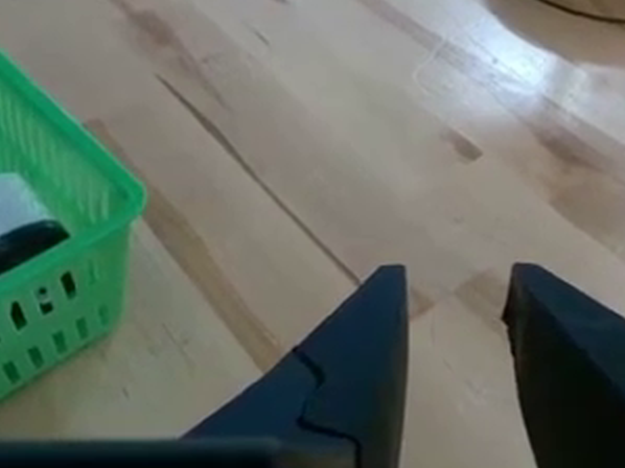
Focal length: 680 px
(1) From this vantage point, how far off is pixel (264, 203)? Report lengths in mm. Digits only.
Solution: 266
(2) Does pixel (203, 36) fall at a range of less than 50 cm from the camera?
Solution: Yes.
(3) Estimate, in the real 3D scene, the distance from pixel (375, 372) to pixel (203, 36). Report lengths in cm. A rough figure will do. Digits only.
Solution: 29
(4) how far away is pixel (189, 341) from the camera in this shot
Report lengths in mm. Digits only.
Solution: 227
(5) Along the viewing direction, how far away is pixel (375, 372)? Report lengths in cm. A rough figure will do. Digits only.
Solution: 7
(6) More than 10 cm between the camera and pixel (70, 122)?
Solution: Yes.
